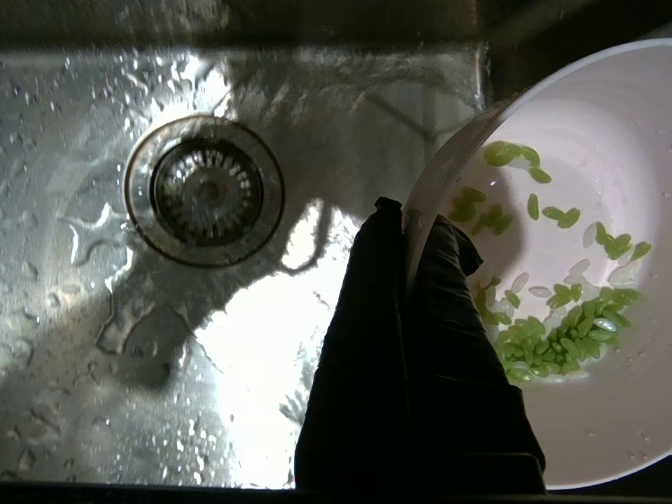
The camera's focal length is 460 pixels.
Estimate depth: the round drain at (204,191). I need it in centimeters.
35.8
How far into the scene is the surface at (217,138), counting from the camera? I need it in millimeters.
349
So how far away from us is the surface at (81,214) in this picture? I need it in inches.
13.3
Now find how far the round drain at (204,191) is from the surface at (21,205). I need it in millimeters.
124
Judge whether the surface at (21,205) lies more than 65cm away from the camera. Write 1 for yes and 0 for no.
0
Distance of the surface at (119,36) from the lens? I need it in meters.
0.308
